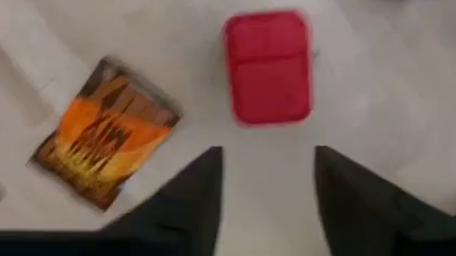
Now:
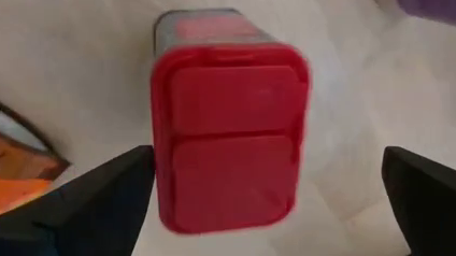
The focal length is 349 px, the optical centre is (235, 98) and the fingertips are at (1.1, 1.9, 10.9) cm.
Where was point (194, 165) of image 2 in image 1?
[248, 77]
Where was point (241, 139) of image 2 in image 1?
[271, 61]
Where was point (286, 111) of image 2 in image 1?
[295, 43]
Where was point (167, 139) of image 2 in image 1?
[233, 62]
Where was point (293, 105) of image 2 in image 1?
[299, 40]
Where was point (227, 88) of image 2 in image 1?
[261, 32]
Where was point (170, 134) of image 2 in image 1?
[234, 59]
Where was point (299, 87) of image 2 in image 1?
[302, 29]
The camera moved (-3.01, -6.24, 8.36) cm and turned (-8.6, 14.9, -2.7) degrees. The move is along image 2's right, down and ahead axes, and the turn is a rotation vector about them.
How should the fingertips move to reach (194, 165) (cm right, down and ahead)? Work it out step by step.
In image 1: (248, 77)
Lens distortion: small
Corrected for the turn = (248, 77) rotated by (8.6, -14.9, 2.7) degrees = (157, 21)
Parallax in y = 21 - 165 = -144 px
Pixels from centre = 21 - 98 = -77 px
Depth = (focal length * move down - pixels from centre * move ahead) / parallax = (349 * (-6.24) - (-77) * 8.36) / (-144) = (-2177.76 - (-643.72)) / (-144) = -1534.04 / (-144) = 10.7 cm
Right of the camera = (x - centre x) * depth / focal length = (194 - 235) * 10.7 / 349 = -1.3 cm
Down from the camera = (y - centre y) * depth / focal length = (165 - 98) * 10.7 / 349 = 2.1 cm
From the fingertips = (right, down, depth) - fingertips = (-1.3, 2.1, 10.7) - (1.1, 1.9, 10.9) = (-2.4, 0.2, -0.2) cm
Between the fingers? maybe
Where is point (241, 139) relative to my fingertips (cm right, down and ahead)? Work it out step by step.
In image 1: (271, 61)
Lens distortion: small
Corrected for the turn = (271, 61) rotated by (8.6, -14.9, 2.7) degrees = (182, 6)
Parallax in y = 6 - 139 = -133 px
Pixels from centre = 6 - 98 = -92 px
Depth = (focal length * move down - pixels from centre * move ahead) / parallax = (349 * (-6.24) - (-92) * 8.36) / (-133) = (-2177.76 - (-769.12)) / (-133) = -1408.64 / (-133) = 10.6 cm
Right of the camera = (x - centre x) * depth / focal length = (241 - 235) * 10.6 / 349 = 0.2 cm
Down from the camera = (y - centre y) * depth / focal length = (139 - 98) * 10.6 / 349 = 1.2 cm
From the fingertips = (right, down, depth) - fingertips = (0.2, 1.2, 10.6) - (1.1, 1.9, 10.9) = (-0.9, -0.7, -0.3) cm
Between the fingers? yes
